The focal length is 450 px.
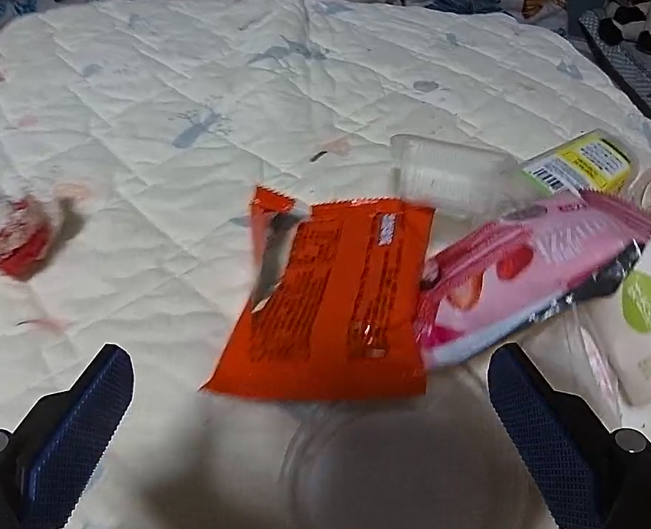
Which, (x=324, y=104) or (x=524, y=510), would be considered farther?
(x=324, y=104)

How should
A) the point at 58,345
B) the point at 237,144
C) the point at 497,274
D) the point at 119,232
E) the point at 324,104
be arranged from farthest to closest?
the point at 324,104 > the point at 237,144 > the point at 119,232 > the point at 58,345 > the point at 497,274

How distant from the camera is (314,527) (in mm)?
153

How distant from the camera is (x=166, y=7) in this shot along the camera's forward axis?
0.442 metres

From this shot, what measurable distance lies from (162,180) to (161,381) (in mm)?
134

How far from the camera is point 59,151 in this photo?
0.900ft

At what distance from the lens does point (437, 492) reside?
16.4 centimetres

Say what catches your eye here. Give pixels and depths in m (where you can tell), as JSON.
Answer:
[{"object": "white quilted bed", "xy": [176, 179], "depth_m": 0.265}, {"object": "orange snack wrapper", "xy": [337, 304], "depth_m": 0.177}, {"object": "pink wrapper", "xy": [521, 267], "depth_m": 0.154}, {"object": "clear plastic lid", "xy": [411, 487]}]

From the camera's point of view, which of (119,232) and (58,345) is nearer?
(58,345)

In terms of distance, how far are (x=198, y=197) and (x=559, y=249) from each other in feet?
0.642

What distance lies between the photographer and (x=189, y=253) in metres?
0.231

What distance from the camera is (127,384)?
0.106 meters

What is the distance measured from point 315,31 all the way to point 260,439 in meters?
0.386

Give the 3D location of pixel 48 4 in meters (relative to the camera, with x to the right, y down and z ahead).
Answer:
(-0.698, -0.641, 0.841)

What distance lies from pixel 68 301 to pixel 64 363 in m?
0.036

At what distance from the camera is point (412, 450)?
0.176 m

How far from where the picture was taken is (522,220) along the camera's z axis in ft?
0.552

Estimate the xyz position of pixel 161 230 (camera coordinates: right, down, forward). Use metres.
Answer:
(-0.091, -0.018, 0.240)
